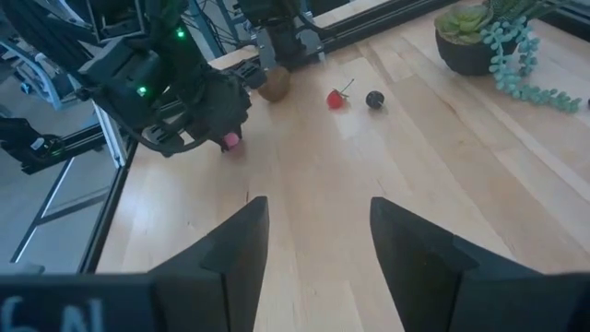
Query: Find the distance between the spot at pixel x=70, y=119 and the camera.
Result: 239.2 cm
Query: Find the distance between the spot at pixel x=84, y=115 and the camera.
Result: 235.3 cm
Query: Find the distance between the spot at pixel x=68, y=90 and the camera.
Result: 214.4 cm
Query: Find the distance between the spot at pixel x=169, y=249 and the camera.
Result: 37.4 cm
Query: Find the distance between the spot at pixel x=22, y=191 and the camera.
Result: 232.4 cm
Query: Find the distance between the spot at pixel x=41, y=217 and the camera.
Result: 198.6 cm
